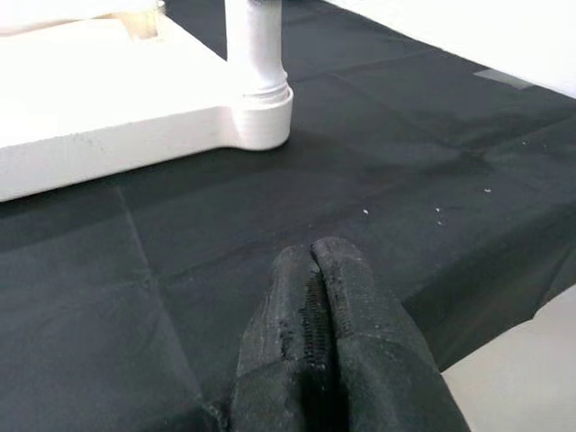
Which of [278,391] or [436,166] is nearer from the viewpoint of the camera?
[278,391]

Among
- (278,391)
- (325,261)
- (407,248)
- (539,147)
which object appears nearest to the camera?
(278,391)

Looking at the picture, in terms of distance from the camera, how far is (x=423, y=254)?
0.227 meters

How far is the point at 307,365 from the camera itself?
0.193ft

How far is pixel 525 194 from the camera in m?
0.280

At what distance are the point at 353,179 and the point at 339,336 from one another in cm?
23.4

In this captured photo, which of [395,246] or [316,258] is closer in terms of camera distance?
[316,258]

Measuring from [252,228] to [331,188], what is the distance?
2.90 inches

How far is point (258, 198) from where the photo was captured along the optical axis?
0.862ft

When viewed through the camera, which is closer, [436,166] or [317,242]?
[317,242]

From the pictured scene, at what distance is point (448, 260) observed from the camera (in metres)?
0.224

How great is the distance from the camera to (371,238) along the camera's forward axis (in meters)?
0.236

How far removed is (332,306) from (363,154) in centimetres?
26.7

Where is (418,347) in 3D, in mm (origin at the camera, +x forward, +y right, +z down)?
(62, 22, 22)

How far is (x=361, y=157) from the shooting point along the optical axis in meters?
0.315

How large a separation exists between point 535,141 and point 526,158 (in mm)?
39

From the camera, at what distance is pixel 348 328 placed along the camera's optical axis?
0.208ft

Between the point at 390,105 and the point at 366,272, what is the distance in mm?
363

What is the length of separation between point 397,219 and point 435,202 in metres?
0.038

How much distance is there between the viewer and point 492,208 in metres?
0.265

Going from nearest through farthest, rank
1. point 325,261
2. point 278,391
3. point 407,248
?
1. point 278,391
2. point 325,261
3. point 407,248

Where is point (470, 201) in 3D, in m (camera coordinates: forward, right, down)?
(0.271, 0.132, -0.012)

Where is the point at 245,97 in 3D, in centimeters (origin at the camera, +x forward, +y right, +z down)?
(28.3, -3.6, -9.2)
